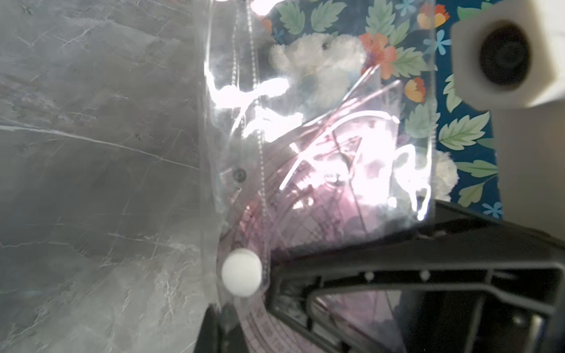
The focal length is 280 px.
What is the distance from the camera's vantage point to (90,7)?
0.343 m

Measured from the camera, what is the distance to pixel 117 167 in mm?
279

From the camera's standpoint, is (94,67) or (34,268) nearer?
(34,268)

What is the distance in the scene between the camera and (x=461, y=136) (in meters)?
0.507

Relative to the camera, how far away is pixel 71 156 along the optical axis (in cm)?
25.7

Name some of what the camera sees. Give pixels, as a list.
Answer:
- pink protractor (337, 220)
- white snap (241, 272)

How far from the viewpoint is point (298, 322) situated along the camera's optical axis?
10.6 cm

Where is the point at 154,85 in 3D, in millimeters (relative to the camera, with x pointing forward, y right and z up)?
(347, -173, 115)

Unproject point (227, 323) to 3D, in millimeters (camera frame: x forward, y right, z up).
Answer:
(82, -17, -40)

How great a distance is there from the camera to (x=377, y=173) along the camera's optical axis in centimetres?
11.0

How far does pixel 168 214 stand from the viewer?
0.290 metres

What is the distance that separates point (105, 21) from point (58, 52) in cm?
8.6

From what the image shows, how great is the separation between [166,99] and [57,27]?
0.165 meters

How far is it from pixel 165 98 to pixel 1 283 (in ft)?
0.819

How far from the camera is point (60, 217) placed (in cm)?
23.2

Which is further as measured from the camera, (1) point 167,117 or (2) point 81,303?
(1) point 167,117

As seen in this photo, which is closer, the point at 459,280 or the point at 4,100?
the point at 459,280

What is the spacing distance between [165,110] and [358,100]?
0.978 feet
